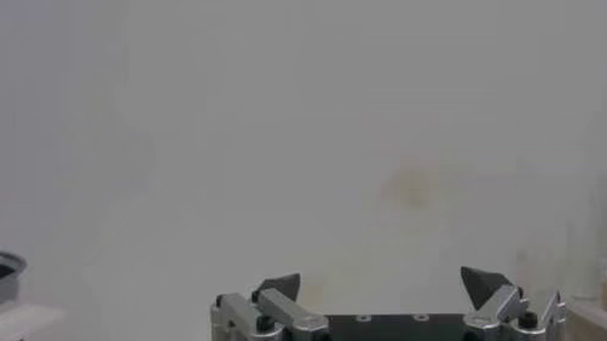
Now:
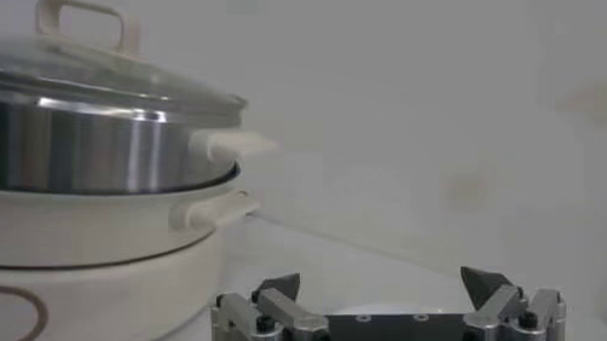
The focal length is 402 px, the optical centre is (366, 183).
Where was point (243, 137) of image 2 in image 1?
[8, 318]
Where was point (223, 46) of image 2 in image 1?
[17, 183]
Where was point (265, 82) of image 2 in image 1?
[76, 216]
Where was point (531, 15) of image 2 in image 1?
[336, 121]
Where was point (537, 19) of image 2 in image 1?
[342, 125]
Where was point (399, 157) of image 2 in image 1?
[239, 270]
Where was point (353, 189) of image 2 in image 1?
[196, 312]
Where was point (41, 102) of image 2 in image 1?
out of view
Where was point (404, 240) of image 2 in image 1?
out of view
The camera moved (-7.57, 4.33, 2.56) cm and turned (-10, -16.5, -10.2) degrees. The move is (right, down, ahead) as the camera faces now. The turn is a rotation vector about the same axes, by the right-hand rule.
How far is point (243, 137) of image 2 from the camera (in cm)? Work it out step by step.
Match in image 1: (8, 318)
Lens distortion: small
Without the rotation = (8, 318) rotated by (10, 16.5, 10.2) degrees = (174, 184)
Shift in x = 174 − 243 = -69 px
Pixels from centre = 174 − 366 = -192 px
Depth = (focal length × move right − pixels from centre × move ahead) ÷ shift = (402 × (-7.57) − (-192) × 2.56) ÷ (-69) = (-3043.14 − (-491.52)) ÷ (-69) = -2551.62 ÷ (-69) = 37.0 cm
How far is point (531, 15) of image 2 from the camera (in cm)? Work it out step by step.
Match in image 1: (336, 121)
Lens distortion: small
Without the rotation = (336, 121) rotated by (10, 16.5, 10.2) degrees = (473, 50)
Shift in x = 473 − 531 = -58 px
Pixels from centre = 473 − 366 = 107 px
Depth = (focal length × move right − pixels from centre × move ahead) ÷ shift = (402 × (-7.57) − 107 × 2.56) ÷ (-58) = (-3043.14 − 273.92) ÷ (-58) = -3317.06 ÷ (-58) = 57.2 cm
